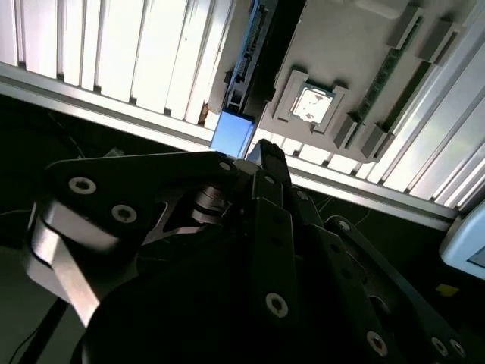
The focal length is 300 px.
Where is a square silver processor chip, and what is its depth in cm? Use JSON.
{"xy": [312, 102], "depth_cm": 31.3}
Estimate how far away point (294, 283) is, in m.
0.07
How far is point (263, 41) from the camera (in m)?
0.16
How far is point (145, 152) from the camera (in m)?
1.30
